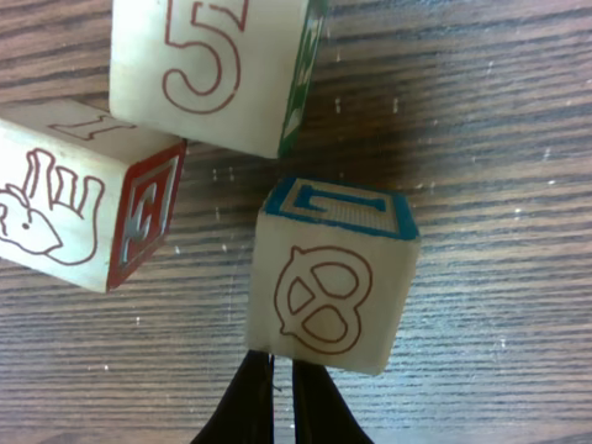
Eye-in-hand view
Question: I want to know how far pixel [427, 326] is from the camera.
[1] 21.9 centimeters [2] 44.3 centimeters [3] 10.9 centimeters [4] 5.4 centimeters
Answer: 3

Question: How far is pixel [460, 274] to pixel [183, 405]?
[1] 9.6 centimeters [2] 4.4 centimeters [3] 2.0 centimeters
Answer: 1

Question: What is the depth value of pixel [437, 89]?
[1] 8.7 centimeters [2] 17.3 centimeters [3] 34.1 centimeters
Answer: 1

Question: How far from the camera would you say pixel [149, 21] is?
[1] 6.2 centimeters [2] 4.2 centimeters
Answer: 1

Question: Checking: how far is pixel [343, 230] from my camera right now?
[1] 6.9 centimeters [2] 0.9 centimeters [3] 1.8 centimeters [4] 3.5 centimeters
Answer: 1

Question: how far is it pixel [354, 102] to pixel [343, 230]
[1] 2.0 centimeters [2] 1.1 centimeters [3] 3.6 centimeters [4] 0.6 centimeters
Answer: 3

Question: Guess how far pixel [183, 405] is from the lens.
[1] 22.4 centimeters [2] 7.7 centimeters [3] 13.1 centimeters [4] 4.5 centimeters
Answer: 3

Question: Would you say pixel [354, 102] sits under 22 centimeters away from the camera?
[1] Yes [2] No
Answer: 1

